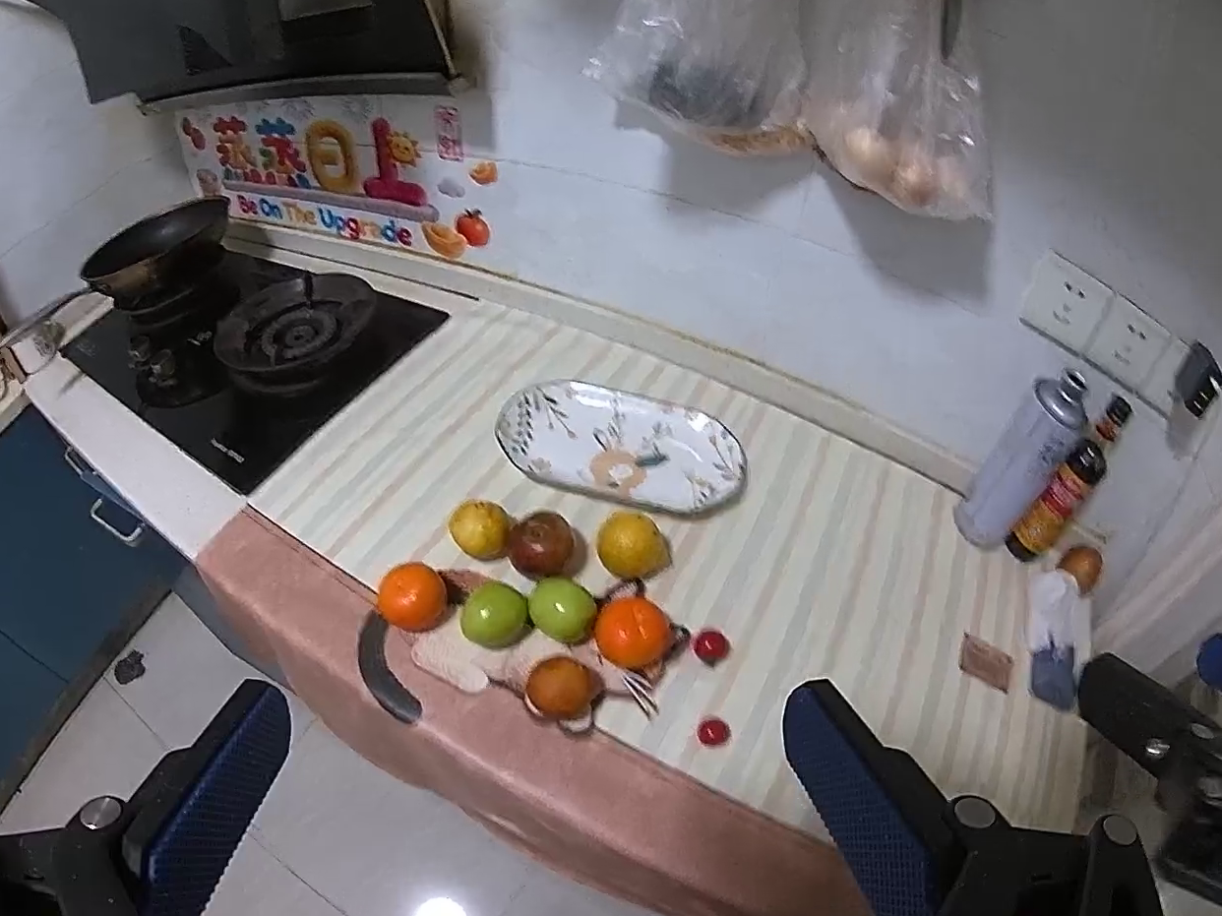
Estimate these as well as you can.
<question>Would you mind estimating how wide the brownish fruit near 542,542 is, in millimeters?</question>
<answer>I'd put it at 63 millimeters.</answer>
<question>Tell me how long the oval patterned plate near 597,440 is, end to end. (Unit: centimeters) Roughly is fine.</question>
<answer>It comes to about 28 centimeters.</answer>
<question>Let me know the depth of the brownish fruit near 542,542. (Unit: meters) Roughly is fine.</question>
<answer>Roughly 0.55 meters from the viewpoint.</answer>
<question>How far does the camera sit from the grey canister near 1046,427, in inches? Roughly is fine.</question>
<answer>18 inches or so.</answer>
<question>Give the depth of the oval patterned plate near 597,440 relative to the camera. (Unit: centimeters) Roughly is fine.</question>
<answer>I'd estimate 69 centimeters.</answer>
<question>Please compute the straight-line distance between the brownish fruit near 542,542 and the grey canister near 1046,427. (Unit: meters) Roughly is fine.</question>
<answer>Straight line: 0.54 meters.</answer>
